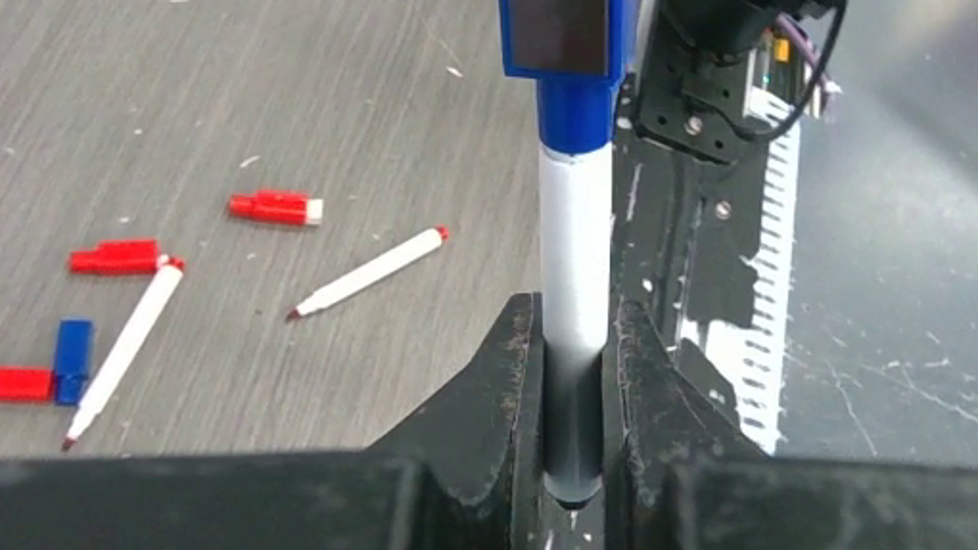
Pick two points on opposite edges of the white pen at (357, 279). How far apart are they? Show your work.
Real size ≈ 8.7 cm
Edges: (286, 318), (448, 230)
Size in pixels = √((448 - 286)² + (318 - 230)²) = 184 px
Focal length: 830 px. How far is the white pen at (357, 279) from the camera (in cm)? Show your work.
Depth = focal length × real size / size in pixels = 830 × 8.7 / 184 = 39.2 cm
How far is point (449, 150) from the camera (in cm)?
44.6
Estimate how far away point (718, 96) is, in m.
0.519
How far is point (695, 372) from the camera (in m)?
0.448
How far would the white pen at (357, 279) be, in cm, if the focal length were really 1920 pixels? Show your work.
Depth = focal length × real size / size in pixels = 1920 × 8.7 / 184 = 90.8 cm
